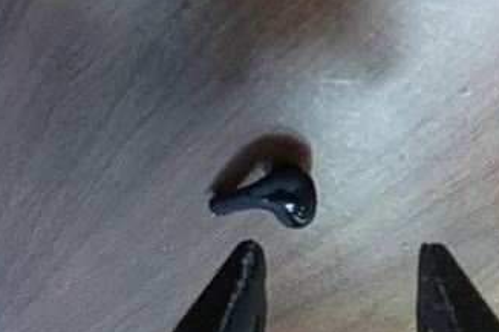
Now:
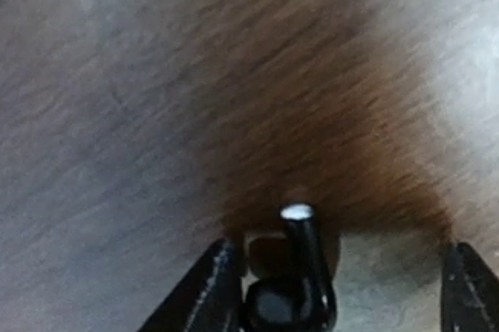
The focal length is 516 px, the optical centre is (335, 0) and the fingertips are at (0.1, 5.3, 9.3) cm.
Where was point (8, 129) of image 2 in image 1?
[69, 81]
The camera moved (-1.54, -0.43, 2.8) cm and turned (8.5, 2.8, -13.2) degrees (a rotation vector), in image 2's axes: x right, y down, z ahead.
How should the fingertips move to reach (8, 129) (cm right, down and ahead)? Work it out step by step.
Match in image 1: (69, 81)
Lens distortion: too large to triangulate
Estimated depth ≈ 8.8 cm
Right of the camera ≈ -6.6 cm
Down from the camera ≈ 2.6 cm
From the fingertips = (right, down, depth) − fingertips = (-6.6, 2.6, 8.8) − (0.1, 5.3, 9.3) = (-6.7, -2.7, -0.5) cm
If I closed now, would that point be between the fingertips? no
